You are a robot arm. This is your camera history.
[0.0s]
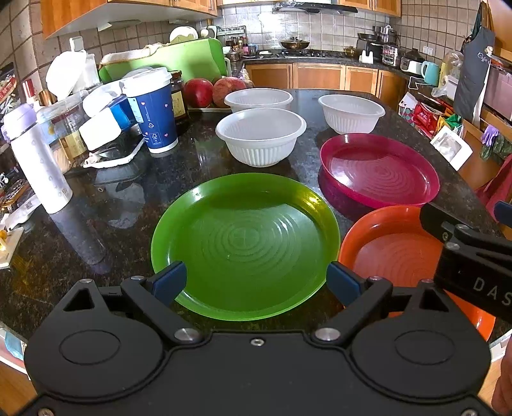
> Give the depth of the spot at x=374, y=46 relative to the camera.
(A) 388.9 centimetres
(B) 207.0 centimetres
B
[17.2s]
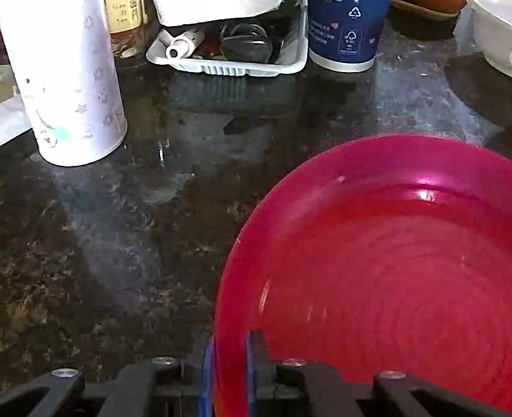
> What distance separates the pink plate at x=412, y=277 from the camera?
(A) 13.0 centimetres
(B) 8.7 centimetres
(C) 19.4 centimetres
C
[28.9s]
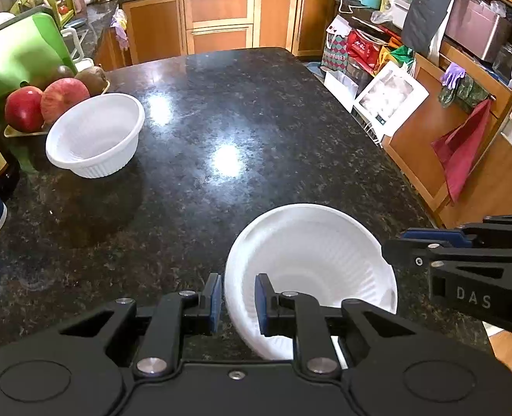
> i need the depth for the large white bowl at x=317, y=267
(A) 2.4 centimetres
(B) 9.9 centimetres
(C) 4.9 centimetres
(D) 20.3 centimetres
D
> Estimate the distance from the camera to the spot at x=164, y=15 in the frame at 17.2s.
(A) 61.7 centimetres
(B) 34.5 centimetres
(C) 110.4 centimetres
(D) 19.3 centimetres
B
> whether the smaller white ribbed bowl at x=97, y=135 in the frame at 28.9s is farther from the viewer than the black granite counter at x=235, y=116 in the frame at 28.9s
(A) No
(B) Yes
A
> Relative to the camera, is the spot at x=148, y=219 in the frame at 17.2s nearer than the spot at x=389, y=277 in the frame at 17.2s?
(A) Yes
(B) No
B
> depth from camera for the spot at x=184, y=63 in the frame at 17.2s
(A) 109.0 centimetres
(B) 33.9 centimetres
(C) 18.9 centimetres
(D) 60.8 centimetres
B
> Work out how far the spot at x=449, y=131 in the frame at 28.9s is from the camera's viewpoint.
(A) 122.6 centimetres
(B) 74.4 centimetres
A
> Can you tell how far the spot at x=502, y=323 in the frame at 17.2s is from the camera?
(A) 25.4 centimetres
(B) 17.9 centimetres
B
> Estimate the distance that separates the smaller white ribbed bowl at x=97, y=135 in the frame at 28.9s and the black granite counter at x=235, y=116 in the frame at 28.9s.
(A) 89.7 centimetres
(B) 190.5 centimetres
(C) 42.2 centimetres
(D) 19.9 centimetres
D
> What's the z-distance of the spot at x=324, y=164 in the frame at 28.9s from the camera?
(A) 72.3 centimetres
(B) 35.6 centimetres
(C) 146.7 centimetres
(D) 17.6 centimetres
B
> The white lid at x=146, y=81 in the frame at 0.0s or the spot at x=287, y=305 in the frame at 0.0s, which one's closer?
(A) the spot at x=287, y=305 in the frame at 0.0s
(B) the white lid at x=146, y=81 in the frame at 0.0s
A
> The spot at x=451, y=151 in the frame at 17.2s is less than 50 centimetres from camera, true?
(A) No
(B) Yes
B
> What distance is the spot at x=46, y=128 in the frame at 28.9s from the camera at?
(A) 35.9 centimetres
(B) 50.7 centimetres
A
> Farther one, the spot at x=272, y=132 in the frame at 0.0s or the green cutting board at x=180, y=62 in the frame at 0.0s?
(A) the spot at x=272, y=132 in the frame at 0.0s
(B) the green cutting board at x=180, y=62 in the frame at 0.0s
B
